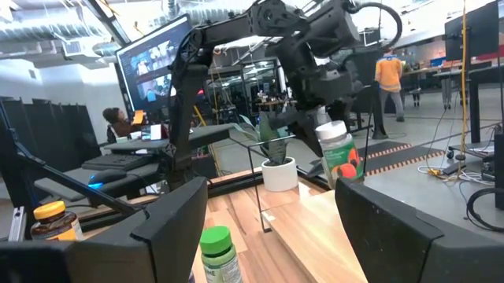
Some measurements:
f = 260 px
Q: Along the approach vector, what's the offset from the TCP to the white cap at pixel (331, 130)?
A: Roughly 0.274 meters
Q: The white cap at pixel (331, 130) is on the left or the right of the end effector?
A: Right
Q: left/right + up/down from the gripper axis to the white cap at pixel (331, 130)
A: Right 0.111 meters; down 0.062 meters
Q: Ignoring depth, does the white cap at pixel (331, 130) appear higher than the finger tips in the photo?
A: Yes
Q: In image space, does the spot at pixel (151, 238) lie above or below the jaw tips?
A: Below
